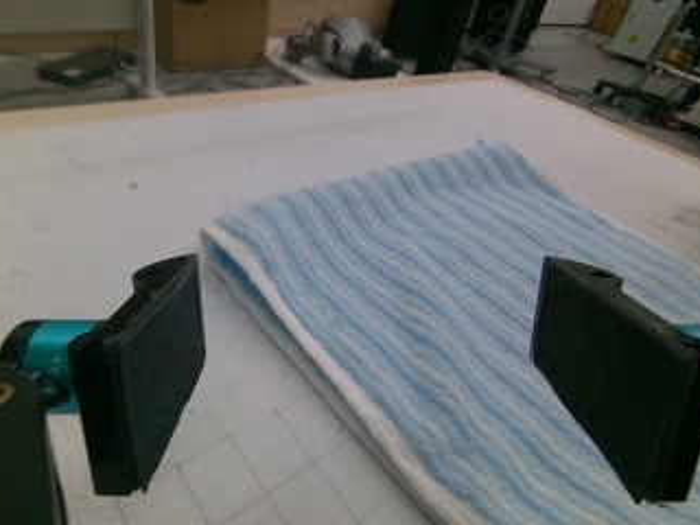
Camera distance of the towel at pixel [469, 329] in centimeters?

About 23.0cm.

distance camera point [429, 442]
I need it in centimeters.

About 17.8cm.

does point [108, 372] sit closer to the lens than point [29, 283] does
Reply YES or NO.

YES.

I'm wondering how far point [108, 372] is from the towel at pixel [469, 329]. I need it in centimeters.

About 19.0cm.

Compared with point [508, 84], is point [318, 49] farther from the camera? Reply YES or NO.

YES.

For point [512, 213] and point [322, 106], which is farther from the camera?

Point [322, 106].

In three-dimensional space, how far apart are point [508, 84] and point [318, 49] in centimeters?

About 210.3cm.

